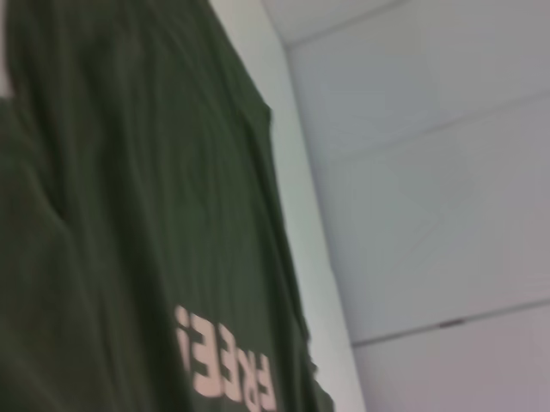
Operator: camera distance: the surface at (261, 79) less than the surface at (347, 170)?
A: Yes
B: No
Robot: A
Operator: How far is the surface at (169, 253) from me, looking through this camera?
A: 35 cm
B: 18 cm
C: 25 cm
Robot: A
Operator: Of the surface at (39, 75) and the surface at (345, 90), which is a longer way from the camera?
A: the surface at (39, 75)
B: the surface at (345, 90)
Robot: B
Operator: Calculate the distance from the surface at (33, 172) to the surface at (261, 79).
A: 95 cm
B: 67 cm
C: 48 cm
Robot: B
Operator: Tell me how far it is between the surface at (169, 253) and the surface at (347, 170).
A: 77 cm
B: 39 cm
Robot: A
